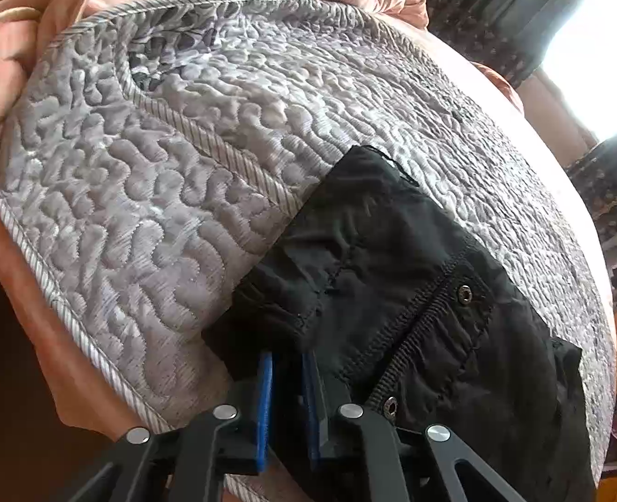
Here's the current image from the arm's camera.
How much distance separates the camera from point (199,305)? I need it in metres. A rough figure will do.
~0.14 metres
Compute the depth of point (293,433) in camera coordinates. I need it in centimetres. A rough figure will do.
~11 centimetres
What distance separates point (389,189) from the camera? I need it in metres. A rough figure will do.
~0.16 metres
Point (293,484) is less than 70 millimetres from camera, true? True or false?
false
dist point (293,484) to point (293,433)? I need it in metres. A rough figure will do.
~0.05 metres
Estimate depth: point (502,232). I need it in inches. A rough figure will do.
~11 inches
